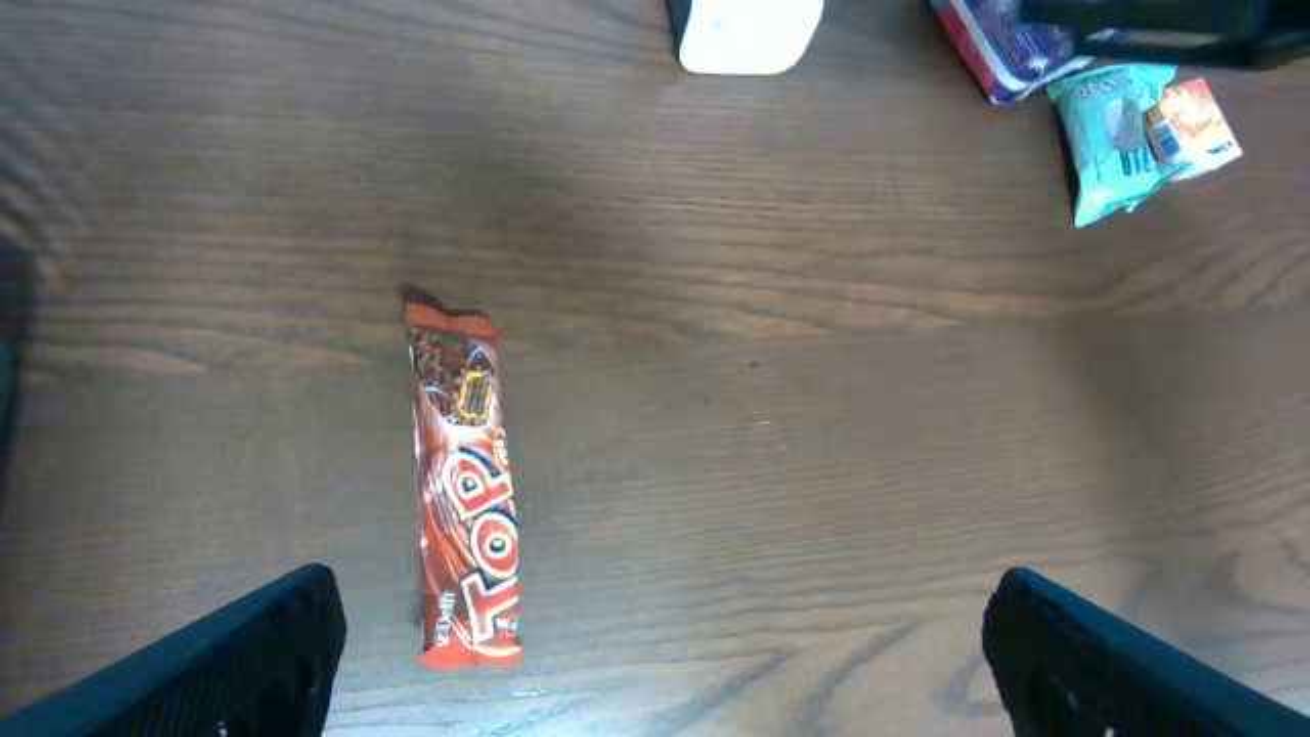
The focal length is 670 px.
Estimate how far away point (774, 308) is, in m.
0.417
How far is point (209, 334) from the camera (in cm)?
32.9
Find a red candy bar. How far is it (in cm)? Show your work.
Pixel: (465, 488)
Edges: (458, 316), (471, 666)
Size in the image = sqrt((471 - 458)**2 + (666 - 316)**2) = 350 px
Real size ~ 17.3 cm
Depth = focal length * real size / size in the image = 670 * 17.3 / 350 = 33.1 cm
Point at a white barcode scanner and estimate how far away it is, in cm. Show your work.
Pixel: (739, 37)
Edges: (674, 37), (811, 37)
Size in the image = 811 - 674 = 137 px
Real size ~ 9.0 cm
Depth = focal length * real size / size in the image = 670 * 9.0 / 137 = 44.0 cm
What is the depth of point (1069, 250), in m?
0.497
